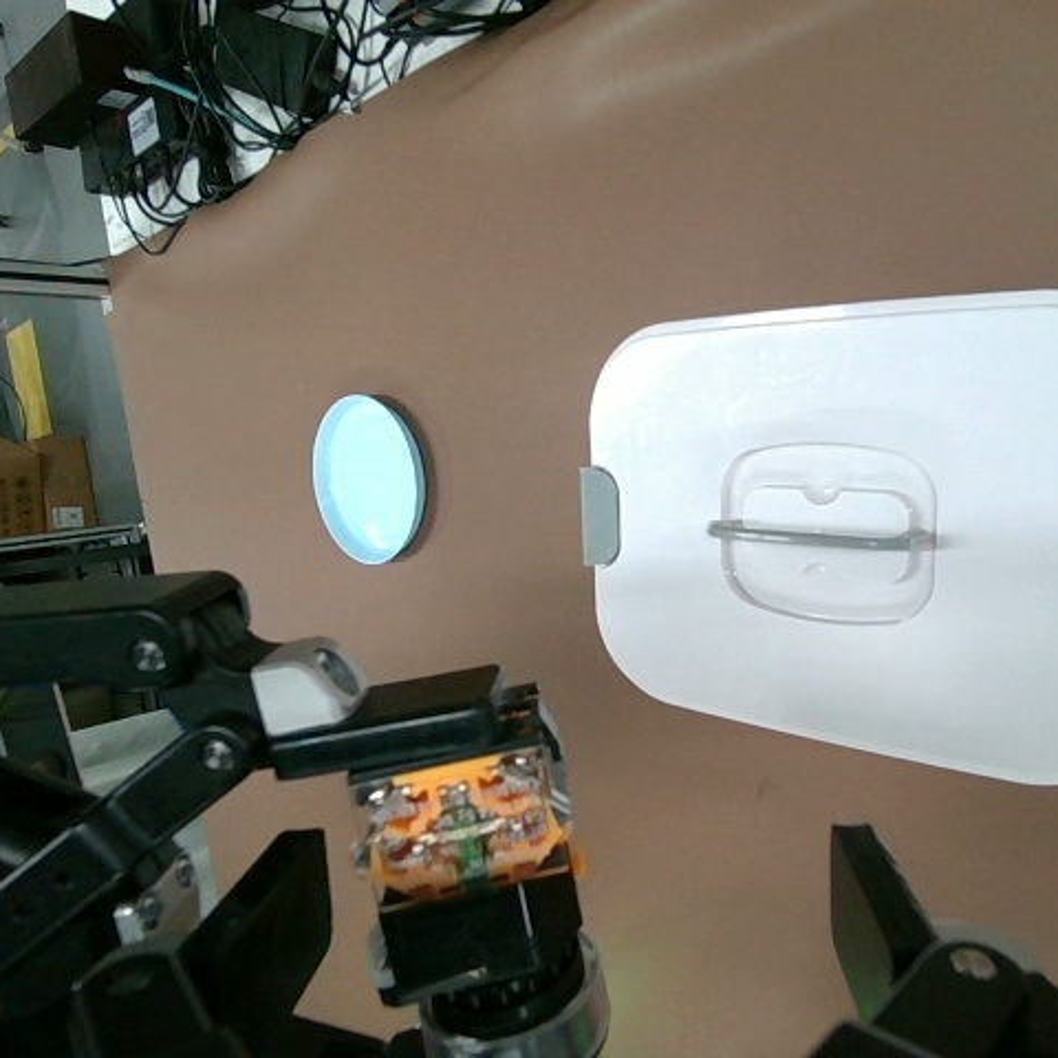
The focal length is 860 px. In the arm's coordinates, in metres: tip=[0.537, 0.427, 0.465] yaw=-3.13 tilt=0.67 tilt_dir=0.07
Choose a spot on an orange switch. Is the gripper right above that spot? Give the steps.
Orange switch: at (461, 827)
Spot straight below the gripper: (579, 843)
Gap right in the image ≈ 0.004 m
Gap up in the image ≈ 0.018 m
Image right, in the arm's axes = (cos(yaw), sin(yaw)) = (cos(-3.13), sin(-3.13)) = (-1.000, -0.012)
Image up, in the arm's axes = (-sin(yaw), cos(yaw)) = (0.012, -1.000)
Move = gap right * image right + gap up * image up = 0.004 * (-1.000, -0.012) + 0.018 * (0.012, -1.000) = (-0.004, -0.018) m
Goal = tip + move = (0.537, 0.427) + (-0.004, -0.018) = (0.533, 0.409) m
Length of the move = sqrt((-0.004)^2 + (-0.018)^2) = 0.018 m
Lined up (within 0.02 m)? 0.018 < 0.02, so yes
